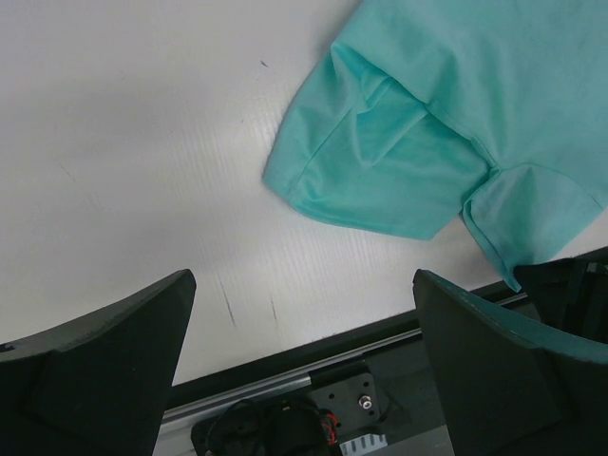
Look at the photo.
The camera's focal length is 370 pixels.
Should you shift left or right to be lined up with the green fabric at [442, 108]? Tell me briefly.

right

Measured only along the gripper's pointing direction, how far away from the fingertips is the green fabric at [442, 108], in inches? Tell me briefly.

Looks like 8.4 inches.

